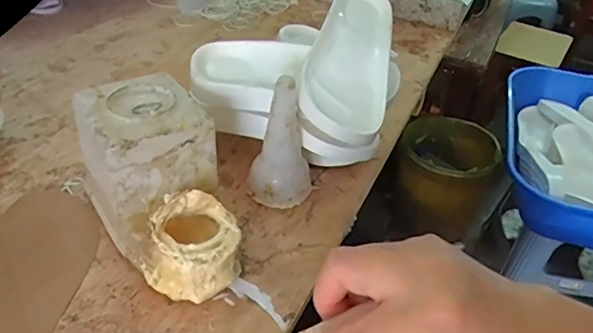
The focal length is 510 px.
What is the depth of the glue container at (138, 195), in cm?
48.1
